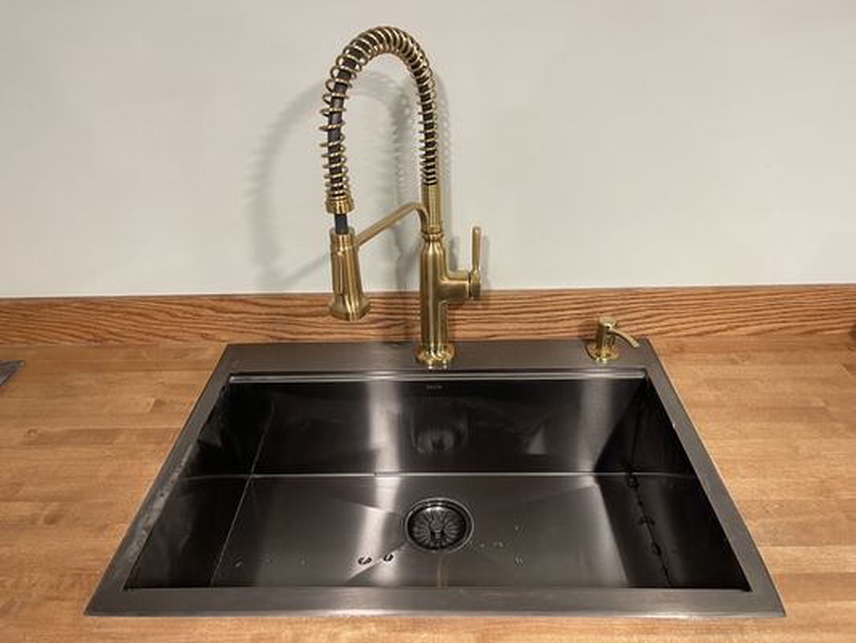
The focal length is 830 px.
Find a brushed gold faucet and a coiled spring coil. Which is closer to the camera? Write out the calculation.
Brushed gold faucet: at (424, 208), depth ≈ 128.5 cm
Coiled spring coil: at (338, 110), depth ≈ 110.4 cm
Depths: 110.4 < 128.5
Closer: coiled spring coil
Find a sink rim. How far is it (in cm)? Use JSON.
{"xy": [452, 595], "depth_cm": 102.1}
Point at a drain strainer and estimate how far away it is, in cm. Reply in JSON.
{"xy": [437, 524], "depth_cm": 139.8}
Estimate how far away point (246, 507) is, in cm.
143.4
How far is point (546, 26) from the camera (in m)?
1.277
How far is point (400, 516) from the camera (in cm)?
141.0
